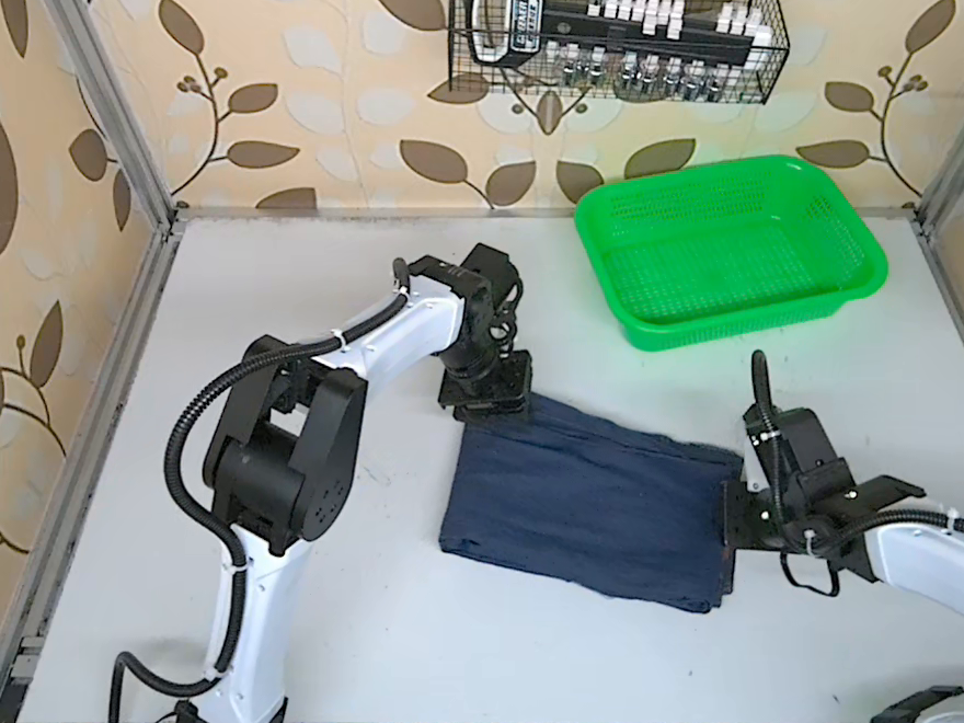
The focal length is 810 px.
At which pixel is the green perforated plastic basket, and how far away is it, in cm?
(688, 254), 117.4 cm
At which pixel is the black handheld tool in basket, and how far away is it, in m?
(509, 21), 0.867 m
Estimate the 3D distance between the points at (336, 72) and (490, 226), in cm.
31.8
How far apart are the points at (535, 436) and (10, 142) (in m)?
0.679
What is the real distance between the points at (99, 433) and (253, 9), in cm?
57.2
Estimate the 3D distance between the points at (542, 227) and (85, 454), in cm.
69.6
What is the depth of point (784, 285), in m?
1.143
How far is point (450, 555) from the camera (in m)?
0.883
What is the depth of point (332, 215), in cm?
124.1
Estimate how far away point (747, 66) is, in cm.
86.6
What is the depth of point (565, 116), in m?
1.134
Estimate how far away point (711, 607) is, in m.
0.826
